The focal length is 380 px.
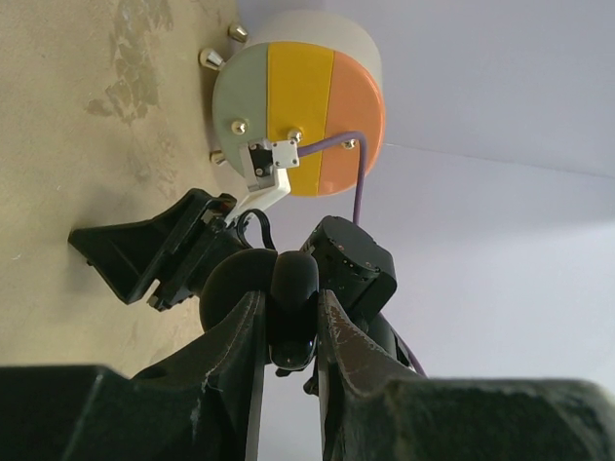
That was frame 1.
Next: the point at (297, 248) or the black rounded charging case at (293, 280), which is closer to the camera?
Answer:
The black rounded charging case at (293, 280)
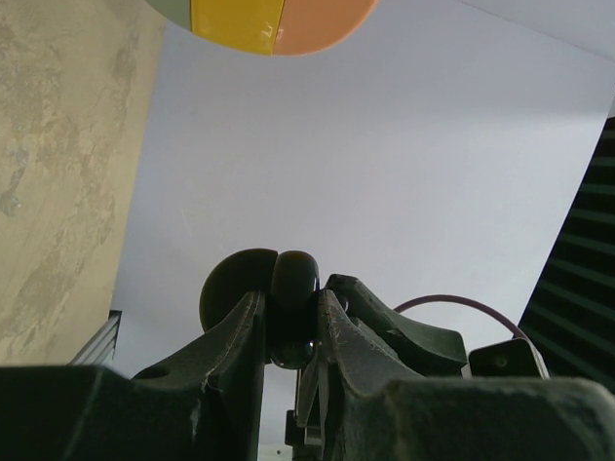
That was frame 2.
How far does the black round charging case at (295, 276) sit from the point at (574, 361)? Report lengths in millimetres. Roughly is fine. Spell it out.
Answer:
Two thousand four hundred forty millimetres
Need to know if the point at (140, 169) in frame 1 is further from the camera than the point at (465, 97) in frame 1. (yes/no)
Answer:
No
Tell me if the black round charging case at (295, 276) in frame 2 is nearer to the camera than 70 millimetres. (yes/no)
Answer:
No
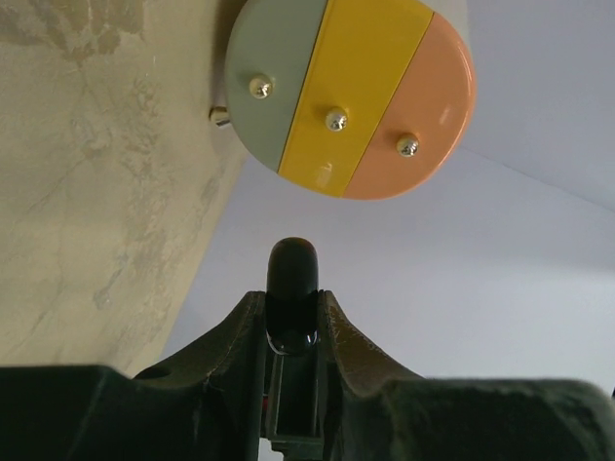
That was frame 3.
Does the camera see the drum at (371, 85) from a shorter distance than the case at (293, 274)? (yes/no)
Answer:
No
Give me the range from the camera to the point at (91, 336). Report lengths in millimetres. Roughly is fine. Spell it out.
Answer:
Three hundred fifty-three millimetres
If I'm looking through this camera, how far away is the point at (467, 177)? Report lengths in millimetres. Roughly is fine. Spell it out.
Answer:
Eight hundred thirteen millimetres
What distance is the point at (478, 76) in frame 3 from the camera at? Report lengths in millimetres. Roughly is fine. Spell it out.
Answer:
Five hundred eighty-seven millimetres
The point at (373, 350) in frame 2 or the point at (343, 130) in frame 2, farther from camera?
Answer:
The point at (343, 130) in frame 2
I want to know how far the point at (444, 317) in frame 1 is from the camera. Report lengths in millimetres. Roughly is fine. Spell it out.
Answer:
Eight hundred sixty-four millimetres
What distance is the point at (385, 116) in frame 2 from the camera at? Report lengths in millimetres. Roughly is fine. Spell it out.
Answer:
Seven hundred forty-two millimetres
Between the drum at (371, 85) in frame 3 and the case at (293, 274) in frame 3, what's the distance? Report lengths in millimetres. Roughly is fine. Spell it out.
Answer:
Two hundred fifty-two millimetres
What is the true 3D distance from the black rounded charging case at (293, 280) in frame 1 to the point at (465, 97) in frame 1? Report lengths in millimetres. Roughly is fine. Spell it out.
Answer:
Seven hundred forty-six millimetres
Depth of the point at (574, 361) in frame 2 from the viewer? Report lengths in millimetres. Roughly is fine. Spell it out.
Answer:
One thousand nine hundred eighty-seven millimetres
